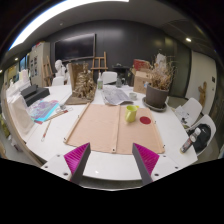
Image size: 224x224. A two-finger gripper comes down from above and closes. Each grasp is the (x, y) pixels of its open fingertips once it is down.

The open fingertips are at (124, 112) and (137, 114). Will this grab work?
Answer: Yes

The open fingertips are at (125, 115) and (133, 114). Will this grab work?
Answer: No

